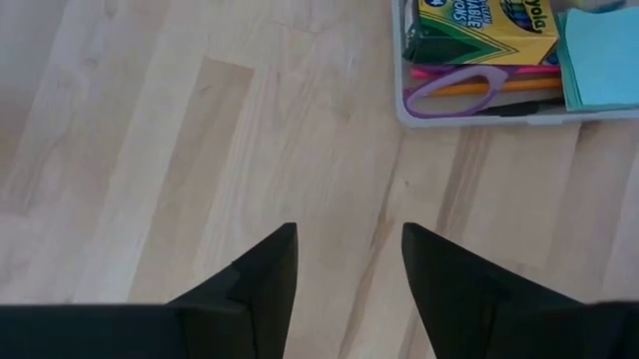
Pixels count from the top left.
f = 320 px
> Seen from the wrist camera, should the robot steer its gripper right or left to retreat from the purple-handled scissors?
left
> A puck slides from the yellow-green cardboard crayon box seen at (462,31) horizontally toward the left border of the image. Will it go over the image's central vertical line?
yes
> With 12 o'clock as straight ahead, which is closer to the direction of the purple-handled scissors for a viewer at the camera looking where it looks: 3 o'clock or 9 o'clock?
3 o'clock
